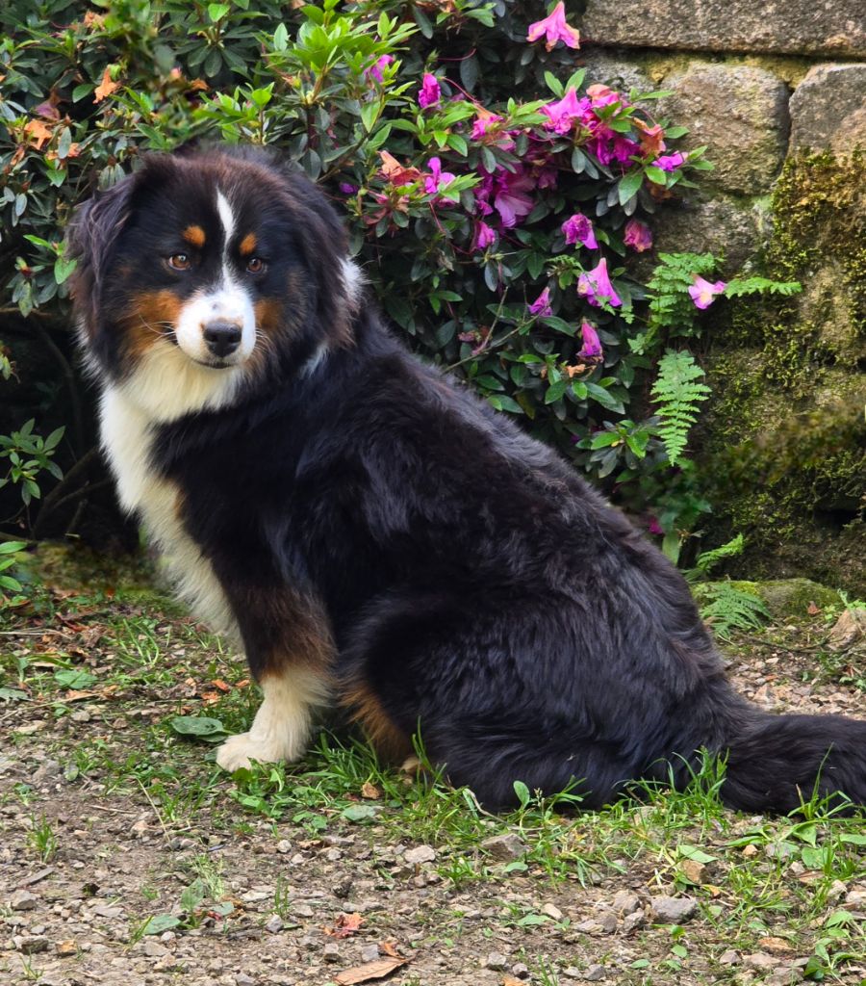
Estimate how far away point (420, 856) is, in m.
3.129
